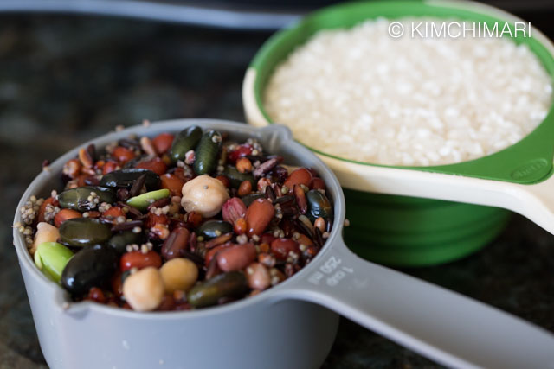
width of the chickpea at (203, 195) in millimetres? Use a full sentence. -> Side to side, the width of the chickpea at (203, 195) is about 11 millimetres.
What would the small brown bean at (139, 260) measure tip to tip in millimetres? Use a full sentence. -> From one end to the other, the small brown bean at (139, 260) is roughly 10 millimetres.
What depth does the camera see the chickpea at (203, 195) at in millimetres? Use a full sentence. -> Looking through the camera, the chickpea at (203, 195) is about 248 millimetres away.
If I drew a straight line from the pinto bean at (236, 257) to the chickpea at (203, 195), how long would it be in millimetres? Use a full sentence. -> In the real scene, the pinto bean at (236, 257) and the chickpea at (203, 195) are separated by 26 millimetres, point to point.
